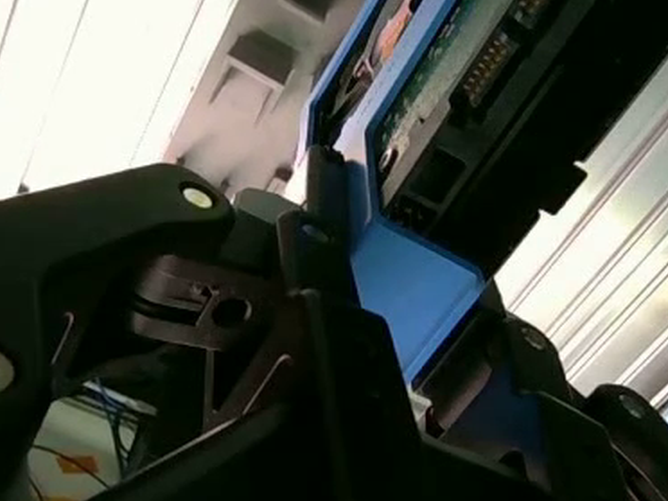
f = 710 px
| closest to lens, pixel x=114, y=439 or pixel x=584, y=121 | pixel x=584, y=121 |
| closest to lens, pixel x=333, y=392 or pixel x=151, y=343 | pixel x=333, y=392 |
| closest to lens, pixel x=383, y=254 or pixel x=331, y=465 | pixel x=331, y=465 |
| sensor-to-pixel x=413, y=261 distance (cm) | 13.2 |
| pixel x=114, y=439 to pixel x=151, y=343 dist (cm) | 151.1 |
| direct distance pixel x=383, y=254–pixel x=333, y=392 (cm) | 5.2 |
